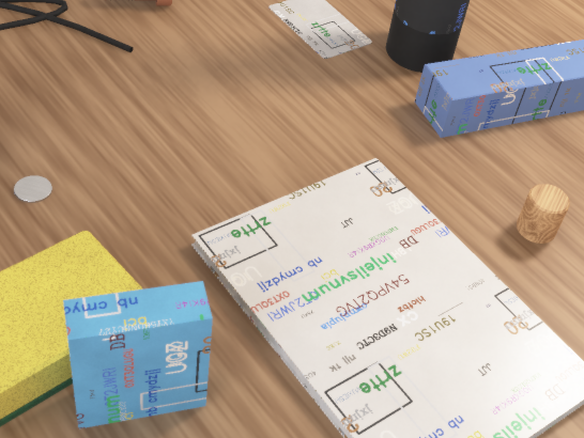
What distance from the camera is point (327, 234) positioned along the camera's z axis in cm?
61.3

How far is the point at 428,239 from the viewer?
0.620 metres

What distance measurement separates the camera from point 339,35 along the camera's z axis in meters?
0.791

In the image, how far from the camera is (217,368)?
0.543 metres

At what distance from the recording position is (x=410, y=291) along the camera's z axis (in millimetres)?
587

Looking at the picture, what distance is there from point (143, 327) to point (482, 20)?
1.695ft

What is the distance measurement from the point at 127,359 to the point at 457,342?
0.210m

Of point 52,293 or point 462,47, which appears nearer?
point 52,293

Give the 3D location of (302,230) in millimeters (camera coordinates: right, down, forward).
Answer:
(7, 8, 614)

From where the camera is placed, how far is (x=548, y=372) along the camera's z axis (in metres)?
0.554

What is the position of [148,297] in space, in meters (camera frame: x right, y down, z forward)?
(-0.074, 0.040, 0.467)

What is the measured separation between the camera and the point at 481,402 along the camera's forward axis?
0.533 meters

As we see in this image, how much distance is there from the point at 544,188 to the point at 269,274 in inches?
8.25

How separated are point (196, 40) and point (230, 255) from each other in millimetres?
249

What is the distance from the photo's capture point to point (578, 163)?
0.710 metres

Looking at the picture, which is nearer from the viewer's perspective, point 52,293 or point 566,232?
point 52,293

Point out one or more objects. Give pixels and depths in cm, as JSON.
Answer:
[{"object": "cylinder", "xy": [542, 213], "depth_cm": 62.2}, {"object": "card", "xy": [320, 25], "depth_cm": 79.9}, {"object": "coin", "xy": [32, 189], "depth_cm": 62.4}]

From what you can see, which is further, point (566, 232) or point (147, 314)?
point (566, 232)
